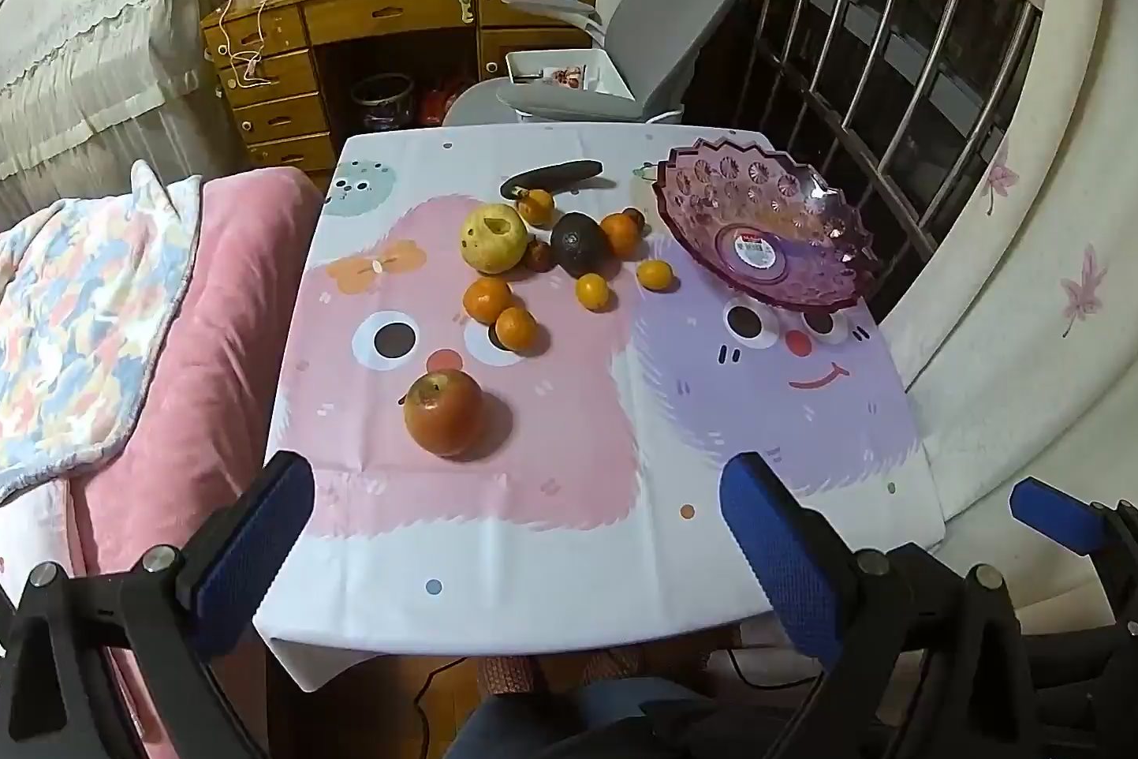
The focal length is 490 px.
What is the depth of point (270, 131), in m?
1.396
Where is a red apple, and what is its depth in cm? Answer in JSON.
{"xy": [442, 401], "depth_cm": 37.0}
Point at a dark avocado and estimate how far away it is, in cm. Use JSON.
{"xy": [578, 241], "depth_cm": 47.4}
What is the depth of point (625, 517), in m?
0.365
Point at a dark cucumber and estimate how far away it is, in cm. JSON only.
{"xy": [556, 177], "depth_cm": 57.0}
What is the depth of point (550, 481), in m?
0.385
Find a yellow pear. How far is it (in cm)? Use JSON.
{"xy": [495, 234], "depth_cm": 47.4}
